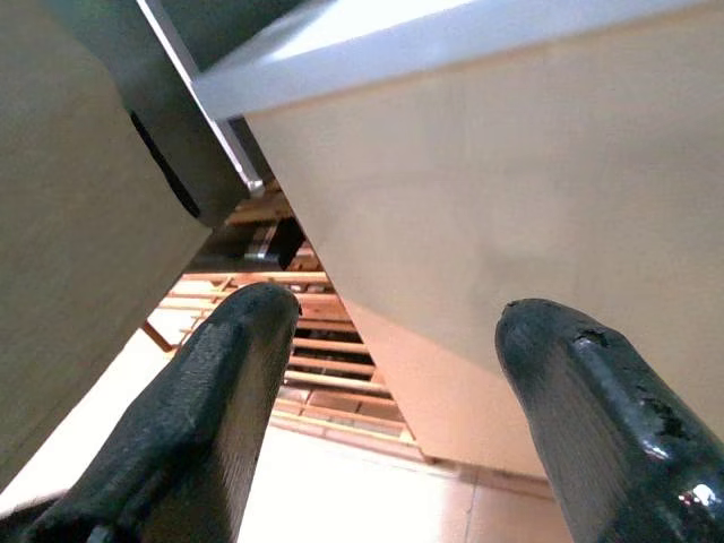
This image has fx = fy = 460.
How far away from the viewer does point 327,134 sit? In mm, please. 349
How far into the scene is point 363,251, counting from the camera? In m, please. 0.441
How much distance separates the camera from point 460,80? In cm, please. 28.0
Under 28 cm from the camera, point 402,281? No
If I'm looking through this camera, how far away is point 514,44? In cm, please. 25.1
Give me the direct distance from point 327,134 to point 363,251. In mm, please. 129
